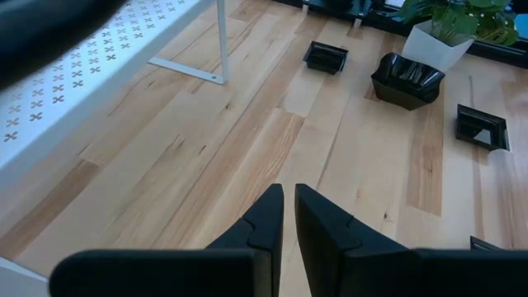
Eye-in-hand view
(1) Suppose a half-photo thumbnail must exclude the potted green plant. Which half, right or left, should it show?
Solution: left
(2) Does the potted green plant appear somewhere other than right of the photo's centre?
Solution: no
